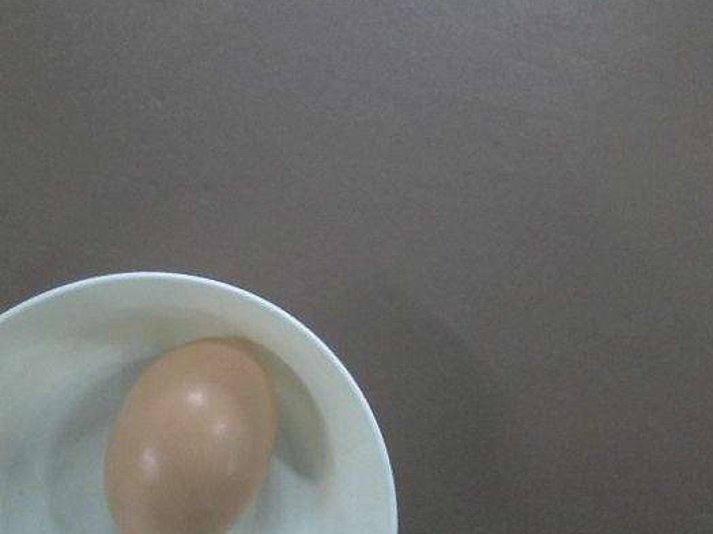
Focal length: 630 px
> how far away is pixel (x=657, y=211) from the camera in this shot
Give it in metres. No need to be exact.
Approx. 0.25 metres.
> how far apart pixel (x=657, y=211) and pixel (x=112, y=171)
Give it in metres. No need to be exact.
Approx. 0.20 metres.
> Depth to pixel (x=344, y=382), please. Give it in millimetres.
Approx. 162 millimetres.
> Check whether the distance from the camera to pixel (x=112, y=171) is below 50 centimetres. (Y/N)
Y.
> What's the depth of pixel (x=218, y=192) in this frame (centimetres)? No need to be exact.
Approx. 21 centimetres.
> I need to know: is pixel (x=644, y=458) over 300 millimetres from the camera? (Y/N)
N.
